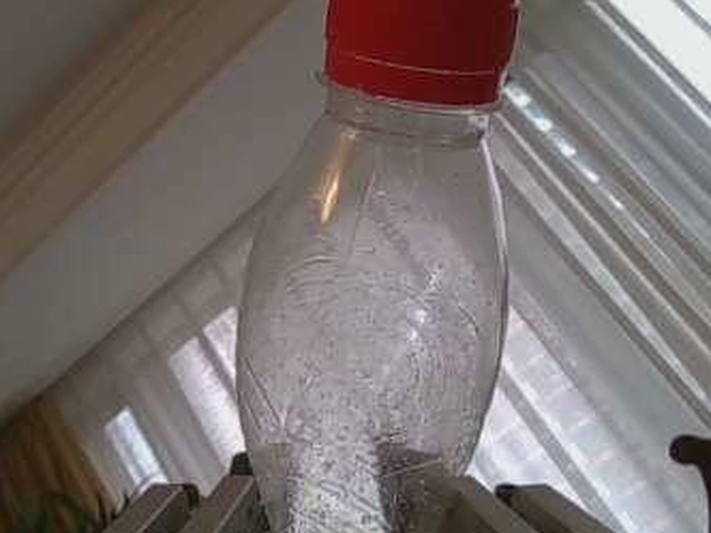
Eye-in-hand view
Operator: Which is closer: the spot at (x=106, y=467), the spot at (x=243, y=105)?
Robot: The spot at (x=243, y=105).
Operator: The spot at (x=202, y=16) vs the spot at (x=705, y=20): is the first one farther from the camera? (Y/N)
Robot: N.
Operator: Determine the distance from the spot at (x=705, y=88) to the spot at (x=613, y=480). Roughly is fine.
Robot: 4 feet.
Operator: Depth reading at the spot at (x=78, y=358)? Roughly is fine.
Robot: 10 feet.
